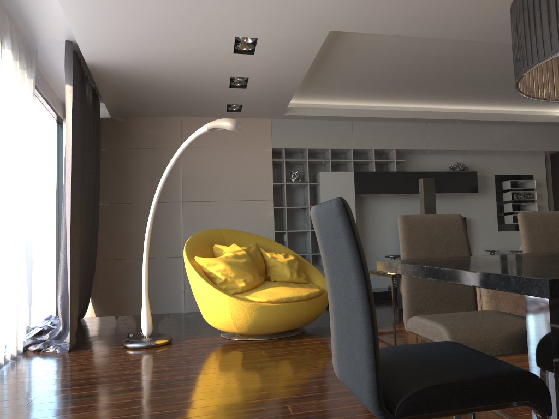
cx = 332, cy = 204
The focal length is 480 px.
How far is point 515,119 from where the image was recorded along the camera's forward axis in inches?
282

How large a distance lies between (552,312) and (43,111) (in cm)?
551

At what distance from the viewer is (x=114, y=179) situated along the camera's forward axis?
19.9 ft

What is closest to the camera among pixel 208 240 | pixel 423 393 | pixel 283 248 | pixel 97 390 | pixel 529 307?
pixel 423 393

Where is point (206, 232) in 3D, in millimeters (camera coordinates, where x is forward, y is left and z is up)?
(4757, 1251, -272)

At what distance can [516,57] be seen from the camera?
69.4 inches

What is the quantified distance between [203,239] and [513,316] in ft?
10.7

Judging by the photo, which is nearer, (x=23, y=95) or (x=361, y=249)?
(x=361, y=249)

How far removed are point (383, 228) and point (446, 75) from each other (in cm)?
251

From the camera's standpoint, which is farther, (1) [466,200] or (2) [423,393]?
(1) [466,200]

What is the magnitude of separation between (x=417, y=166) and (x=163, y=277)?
398cm

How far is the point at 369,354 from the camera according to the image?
47.0 inches

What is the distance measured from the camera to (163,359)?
3593mm

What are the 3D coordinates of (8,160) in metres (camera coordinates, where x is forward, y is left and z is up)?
(3.60, 2.43, 0.33)

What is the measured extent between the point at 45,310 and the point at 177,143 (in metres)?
2.43

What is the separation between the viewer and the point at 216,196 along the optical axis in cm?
622

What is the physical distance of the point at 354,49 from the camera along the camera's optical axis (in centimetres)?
469

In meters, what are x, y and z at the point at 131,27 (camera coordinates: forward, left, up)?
(3.62, 1.51, 1.34)

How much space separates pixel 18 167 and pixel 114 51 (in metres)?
1.26

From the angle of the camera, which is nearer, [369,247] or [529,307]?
[529,307]

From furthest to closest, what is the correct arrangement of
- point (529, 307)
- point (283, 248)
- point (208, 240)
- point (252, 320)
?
point (283, 248), point (208, 240), point (252, 320), point (529, 307)

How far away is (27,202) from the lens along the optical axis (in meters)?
4.24

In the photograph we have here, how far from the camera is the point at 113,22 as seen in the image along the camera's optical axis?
3.52m
